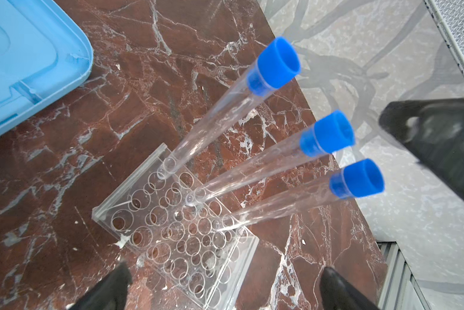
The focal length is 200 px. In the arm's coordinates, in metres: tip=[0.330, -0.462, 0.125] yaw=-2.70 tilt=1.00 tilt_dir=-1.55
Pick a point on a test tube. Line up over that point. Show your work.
Test tube: at (275, 67)
Going straight down, the gripper lands at: (155, 270)
Error right in the image ~ -0.009 m (measured in the arm's xy plane; from this camera angle, the point appears right of the landing spot)
Error up in the image ~ 0.073 m
Image right, in the arm's axes = (cos(yaw), sin(yaw)) = (cos(-2.70), sin(-2.70)) = (-0.904, -0.427)
Image up, in the arm's axes = (-sin(yaw), cos(yaw)) = (0.427, -0.904)
Move = error right * image right + error up * image up = -0.009 * (-0.904, -0.427) + 0.073 * (0.427, -0.904) = (0.039, -0.062) m
Target = tip + move = (0.330, -0.462) + (0.039, -0.062) = (0.369, -0.524) m
Distance to move = sqrt(0.039**2 + (-0.062)**2) = 0.073 m
Lined up before the move (within 0.02 m)? 0.073 >= 0.02, so no
